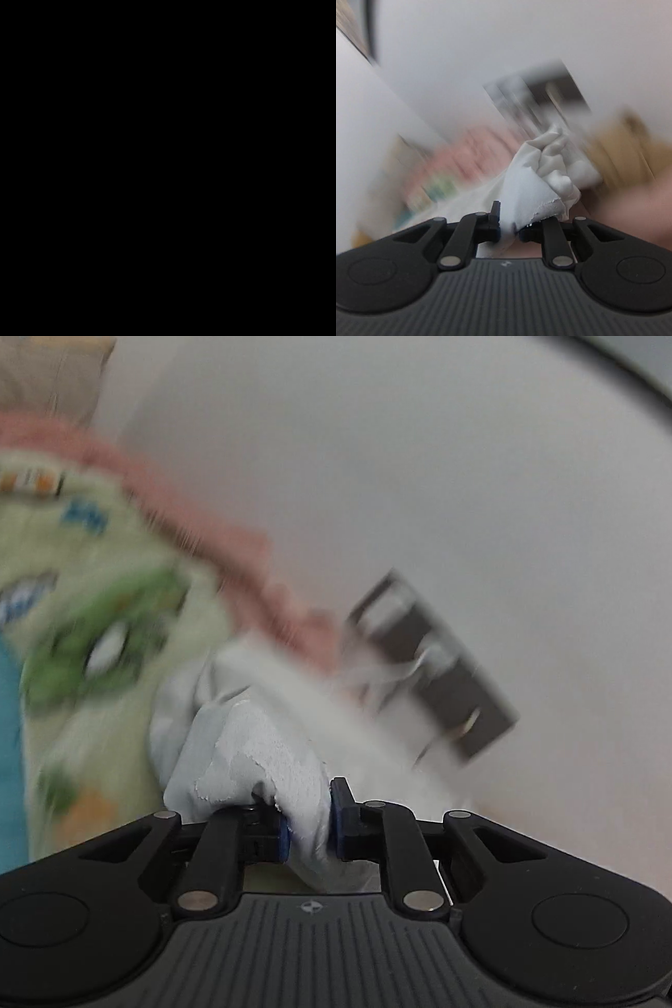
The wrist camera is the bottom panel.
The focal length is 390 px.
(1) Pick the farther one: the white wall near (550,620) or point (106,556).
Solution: the white wall near (550,620)
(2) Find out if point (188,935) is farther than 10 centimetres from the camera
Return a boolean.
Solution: false
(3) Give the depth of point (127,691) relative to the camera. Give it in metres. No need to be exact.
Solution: 0.23 metres
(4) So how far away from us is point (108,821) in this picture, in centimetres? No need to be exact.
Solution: 16 centimetres
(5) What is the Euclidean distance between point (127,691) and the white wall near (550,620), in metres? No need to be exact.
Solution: 0.43 metres
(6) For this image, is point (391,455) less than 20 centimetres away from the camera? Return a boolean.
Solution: false
